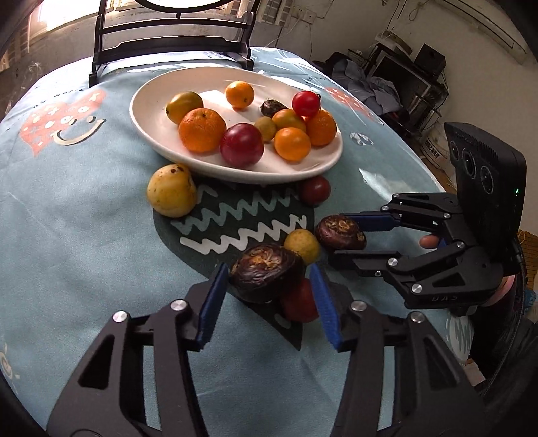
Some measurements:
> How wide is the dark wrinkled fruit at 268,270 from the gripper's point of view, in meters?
about 0.042 m
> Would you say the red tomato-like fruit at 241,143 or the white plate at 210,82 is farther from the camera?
the white plate
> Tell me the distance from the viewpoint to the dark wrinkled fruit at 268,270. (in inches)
about 4.4 in
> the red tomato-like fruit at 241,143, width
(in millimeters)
about 37 mm
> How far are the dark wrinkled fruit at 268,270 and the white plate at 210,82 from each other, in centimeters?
about 29.2 cm
